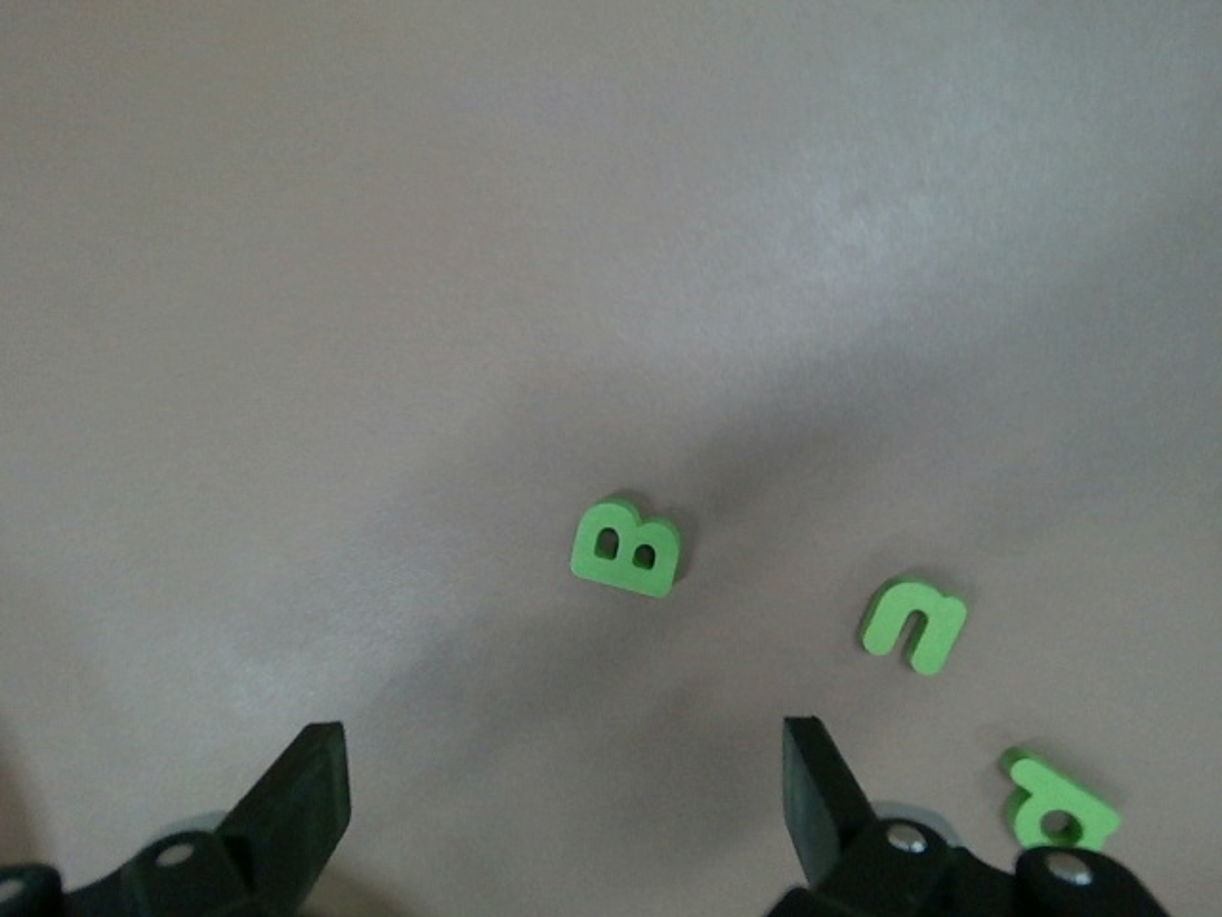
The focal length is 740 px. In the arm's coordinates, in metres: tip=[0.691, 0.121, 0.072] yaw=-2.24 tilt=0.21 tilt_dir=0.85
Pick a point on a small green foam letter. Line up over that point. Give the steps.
Small green foam letter: pixel (621, 553)
Spot straight below the gripper: (624, 627)
Error right in the picture ~ 0.001 m
Error up in the picture ~ 0.025 m
Picture right, in the arm's axes = (cos(yaw), sin(yaw)) = (cos(-2.24), sin(-2.24)) = (-0.620, -0.784)
Picture up, in the arm's axes = (-sin(yaw), cos(yaw)) = (0.784, -0.620)
Move = error right * picture right + error up * picture up = 0.001 * (-0.620, -0.784) + 0.025 * (0.784, -0.620) = (0.019, -0.016) m
Target = tip + move = (0.691, 0.121) + (0.019, -0.016) = (0.710, 0.105) m
Distance to move = sqrt(0.019**2 + (-0.016)**2) = 0.025 m
Lined up already (within 0.02 m)? 0.025 >= 0.02, so no
